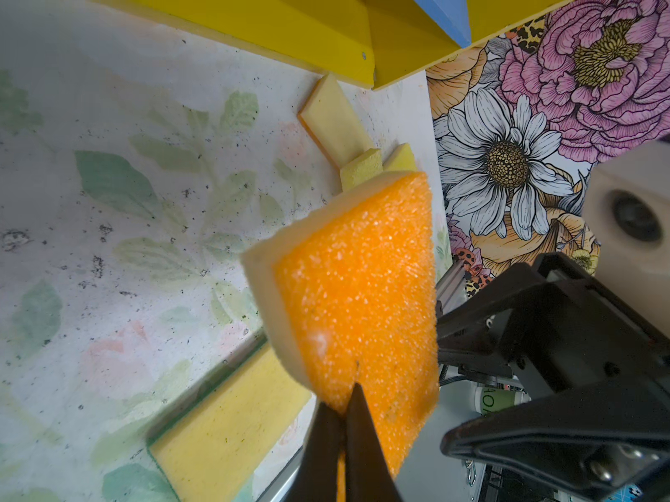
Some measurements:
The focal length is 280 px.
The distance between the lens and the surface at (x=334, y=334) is 7.8 cm.
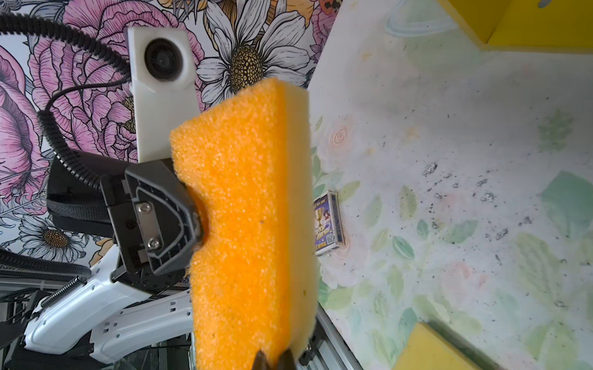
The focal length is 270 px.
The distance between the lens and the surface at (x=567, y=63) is 26.6 cm.
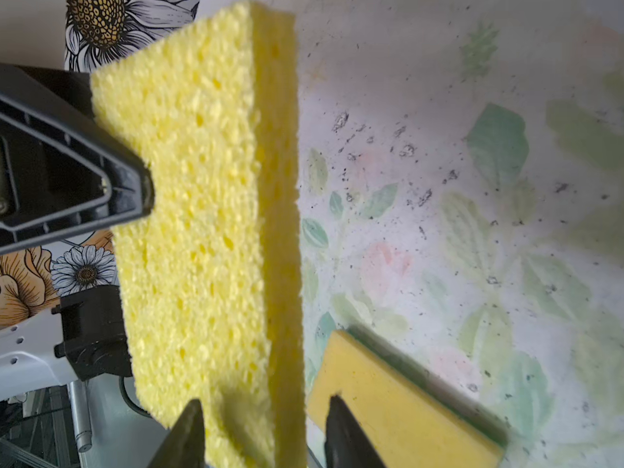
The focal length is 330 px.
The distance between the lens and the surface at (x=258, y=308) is 7.7 cm.
